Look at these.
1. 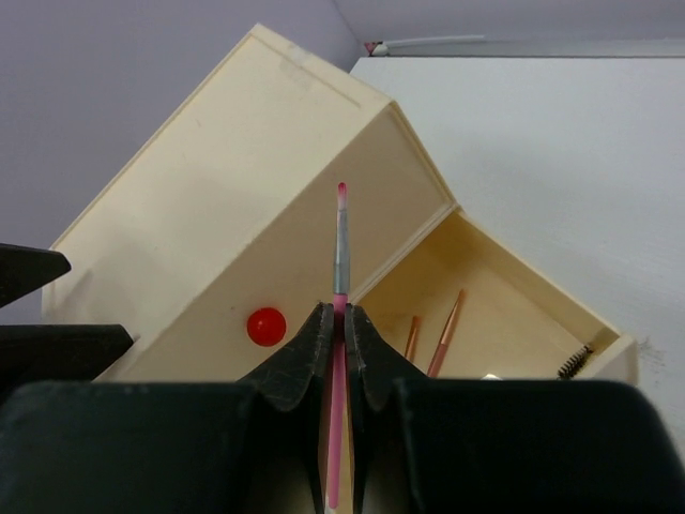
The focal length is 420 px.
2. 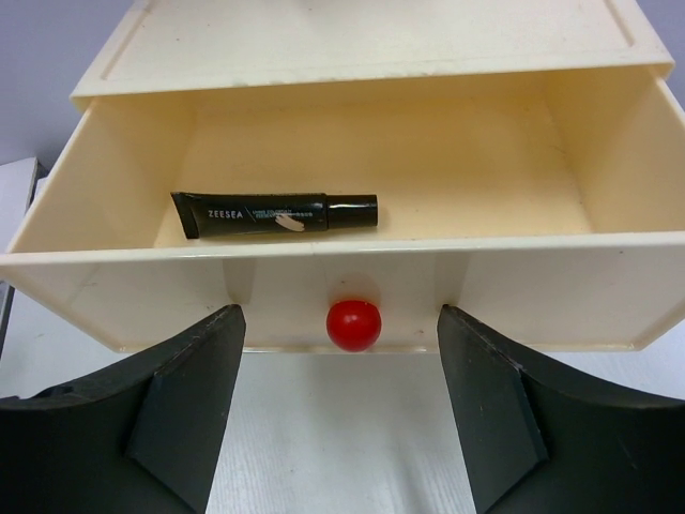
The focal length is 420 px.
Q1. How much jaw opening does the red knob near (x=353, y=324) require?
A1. The red knob near (x=353, y=324): about 1.9 centimetres.

